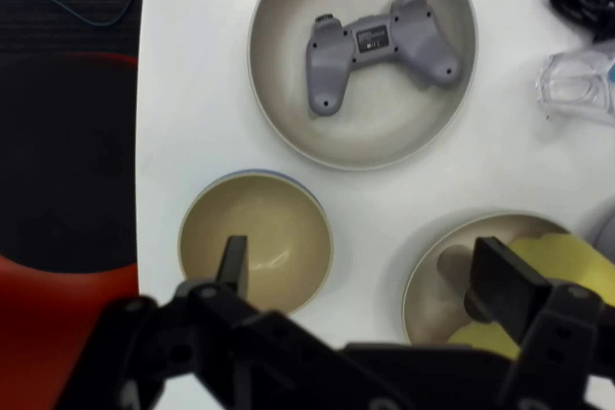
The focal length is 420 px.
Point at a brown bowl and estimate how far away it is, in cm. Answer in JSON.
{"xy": [281, 227], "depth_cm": 46.6}
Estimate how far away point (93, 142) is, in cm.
79.2
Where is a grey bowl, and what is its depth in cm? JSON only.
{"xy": [365, 132], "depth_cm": 46.0}
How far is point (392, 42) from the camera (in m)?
0.409
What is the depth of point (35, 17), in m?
1.145
